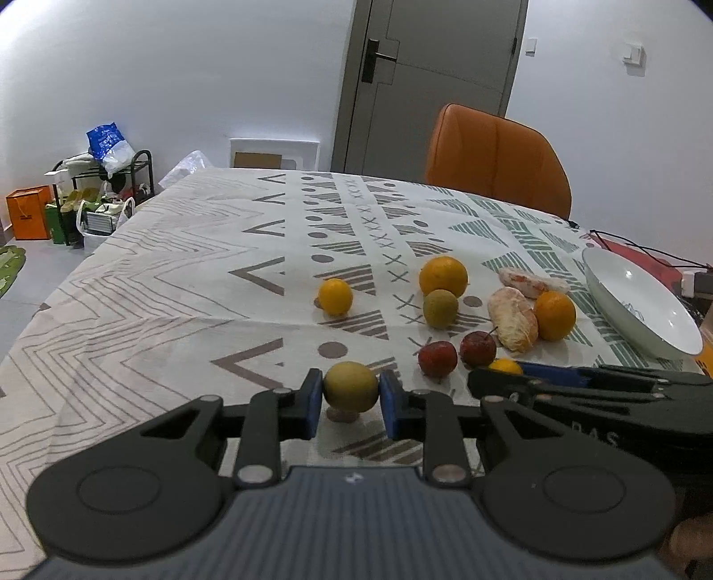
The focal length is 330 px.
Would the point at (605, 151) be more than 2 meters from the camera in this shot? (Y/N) N
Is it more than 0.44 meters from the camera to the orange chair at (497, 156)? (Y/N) Y
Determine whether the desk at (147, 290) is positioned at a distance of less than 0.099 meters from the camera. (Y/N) N
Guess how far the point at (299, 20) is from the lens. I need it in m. About 1.157 meters
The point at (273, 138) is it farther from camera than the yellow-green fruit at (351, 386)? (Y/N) Y
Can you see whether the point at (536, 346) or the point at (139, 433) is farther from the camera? The point at (536, 346)
